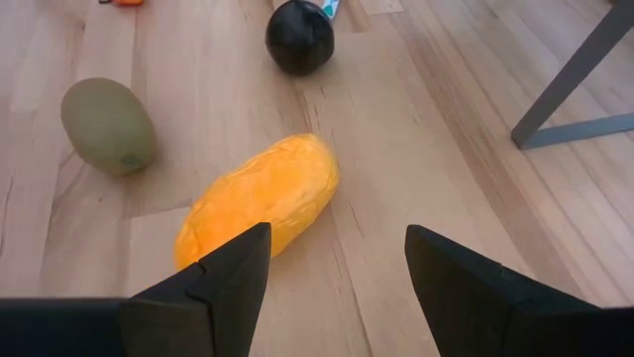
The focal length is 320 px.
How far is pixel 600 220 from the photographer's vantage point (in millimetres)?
222

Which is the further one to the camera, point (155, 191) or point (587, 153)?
point (587, 153)

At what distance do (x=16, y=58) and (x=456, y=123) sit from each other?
38.9 centimetres

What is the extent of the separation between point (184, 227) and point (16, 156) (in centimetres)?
17.1

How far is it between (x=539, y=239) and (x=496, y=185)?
4.5 centimetres

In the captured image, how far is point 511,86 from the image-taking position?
11.25 inches

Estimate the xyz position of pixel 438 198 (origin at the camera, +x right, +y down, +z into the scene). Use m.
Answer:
(0.087, 0.013, 0.226)

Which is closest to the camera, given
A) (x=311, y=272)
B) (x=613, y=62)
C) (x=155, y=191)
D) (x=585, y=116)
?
(x=311, y=272)

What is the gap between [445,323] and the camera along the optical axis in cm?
8.1

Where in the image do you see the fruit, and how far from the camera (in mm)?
[260,201], 168 mm

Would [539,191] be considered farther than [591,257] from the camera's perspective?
Yes

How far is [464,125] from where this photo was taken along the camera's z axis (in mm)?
261

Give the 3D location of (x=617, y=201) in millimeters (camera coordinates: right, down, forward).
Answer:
(219, 15, 230)

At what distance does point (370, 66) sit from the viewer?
0.292 meters

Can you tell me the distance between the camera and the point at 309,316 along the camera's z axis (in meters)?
0.186

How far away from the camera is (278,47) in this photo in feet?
0.840

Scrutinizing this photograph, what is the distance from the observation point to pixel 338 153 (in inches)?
9.58
